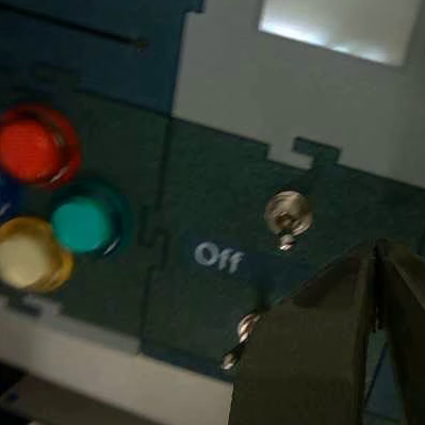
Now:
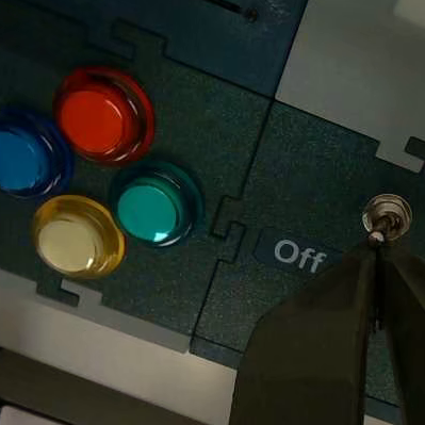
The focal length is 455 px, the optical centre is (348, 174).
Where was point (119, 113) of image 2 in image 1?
[47, 142]
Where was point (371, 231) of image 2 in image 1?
[276, 229]
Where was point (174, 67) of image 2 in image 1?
[85, 98]
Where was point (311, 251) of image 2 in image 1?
[228, 252]
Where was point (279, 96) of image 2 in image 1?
[175, 113]
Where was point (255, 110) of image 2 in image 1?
[157, 127]
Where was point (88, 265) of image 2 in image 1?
[40, 279]
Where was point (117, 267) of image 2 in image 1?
[67, 280]
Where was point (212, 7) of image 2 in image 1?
[108, 42]
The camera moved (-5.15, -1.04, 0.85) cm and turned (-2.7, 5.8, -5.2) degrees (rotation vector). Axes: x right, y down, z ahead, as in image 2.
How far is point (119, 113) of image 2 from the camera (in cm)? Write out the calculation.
Same point in image 1: (47, 142)
Lens distortion: small
Corrected for the turn = (47, 142) rotated by (2.7, -5.8, 5.2) degrees = (-21, 85)
Disparity in x = -21 - 119 = -140 px
Pixels from centre = -21 - 348 = -369 px
Depth = (focal length * move right - pixels from centre * move ahead) / disparity = (455 * (-5.15) - (-369) * 0.85) / (-140) = (-2343.25 - (-313.65)) / (-140) = -2029.6 / (-140) = 14.5 cm
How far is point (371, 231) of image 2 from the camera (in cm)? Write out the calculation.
Same point in image 1: (276, 229)
Lens distortion: small
Corrected for the turn = (276, 229) rotated by (2.7, -5.8, 5.2) degrees = (224, 199)
Disparity in x = 224 - 371 = -147 px
Pixels from centre = 224 - 348 = -124 px
Depth = (focal length * move right - pixels from centre * move ahead) / disparity = (455 * (-5.15) - (-124) * 0.85) / (-147) = (-2343.25 - (-105.4)) / (-147) = -2237.85 / (-147) = 15.2 cm
